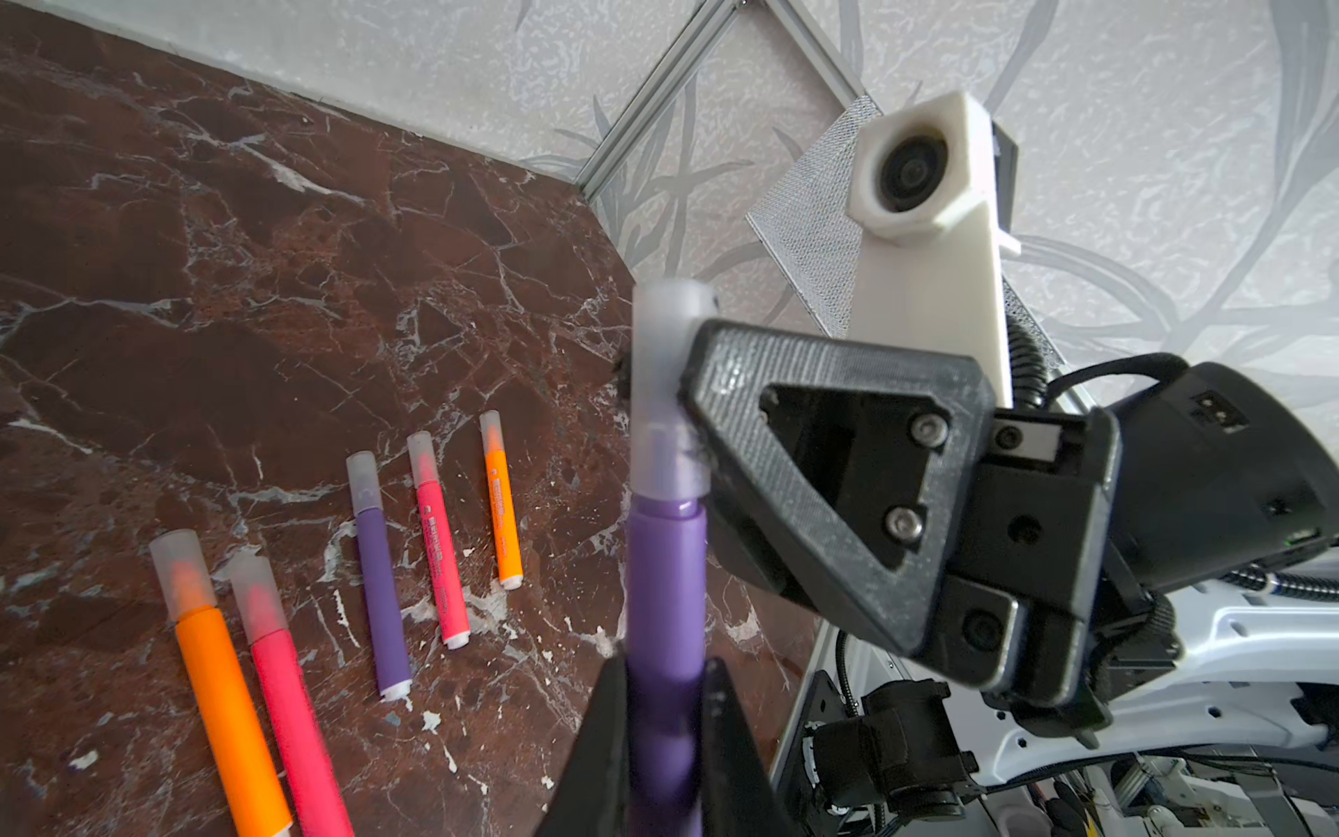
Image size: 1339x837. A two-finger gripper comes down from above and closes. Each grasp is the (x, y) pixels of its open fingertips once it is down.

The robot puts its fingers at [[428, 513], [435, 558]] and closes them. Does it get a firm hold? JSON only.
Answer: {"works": false, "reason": "too_narrow"}

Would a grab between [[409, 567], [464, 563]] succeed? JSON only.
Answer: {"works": true}

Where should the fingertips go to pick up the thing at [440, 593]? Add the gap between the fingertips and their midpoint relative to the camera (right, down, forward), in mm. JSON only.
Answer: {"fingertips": [[404, 541], [457, 534]], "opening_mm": 35, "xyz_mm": [-155, 74, 308]}

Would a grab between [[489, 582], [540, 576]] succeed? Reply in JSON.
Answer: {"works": false, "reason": "off_balance"}

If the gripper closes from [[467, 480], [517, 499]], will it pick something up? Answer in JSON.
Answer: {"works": true}

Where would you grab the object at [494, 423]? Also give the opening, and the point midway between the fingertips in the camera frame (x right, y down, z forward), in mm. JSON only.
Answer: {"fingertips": [[474, 496], [515, 498]], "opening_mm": 34, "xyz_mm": [-131, 58, 358]}

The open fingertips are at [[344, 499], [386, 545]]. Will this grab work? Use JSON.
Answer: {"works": false, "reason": "too_narrow"}

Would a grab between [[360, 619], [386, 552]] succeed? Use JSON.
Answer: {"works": false, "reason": "too_narrow"}

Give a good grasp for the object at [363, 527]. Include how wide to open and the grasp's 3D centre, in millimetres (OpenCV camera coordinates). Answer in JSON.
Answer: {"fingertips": [[337, 578], [405, 565]], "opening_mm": 36, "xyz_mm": [-172, 85, 275]}

